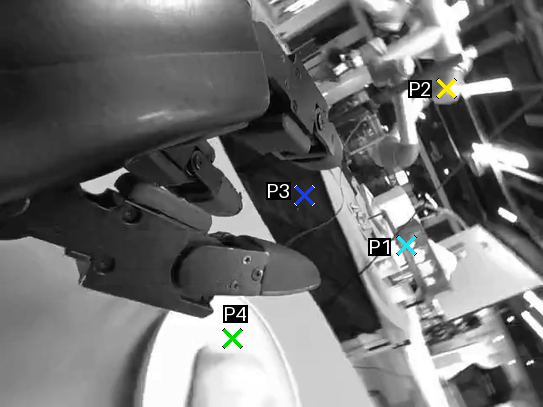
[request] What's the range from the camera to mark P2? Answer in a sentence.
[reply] It's 153.4 cm away.
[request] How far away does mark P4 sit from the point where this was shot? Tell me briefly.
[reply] Roughly 28.2 cm.
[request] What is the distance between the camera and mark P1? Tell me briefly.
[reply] 102.4 cm.
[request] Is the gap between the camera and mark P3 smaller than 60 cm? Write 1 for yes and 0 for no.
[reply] 0
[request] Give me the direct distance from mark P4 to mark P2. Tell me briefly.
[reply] Straight line: 163.7 cm.
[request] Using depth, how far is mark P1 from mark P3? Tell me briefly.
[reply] 37.5 cm
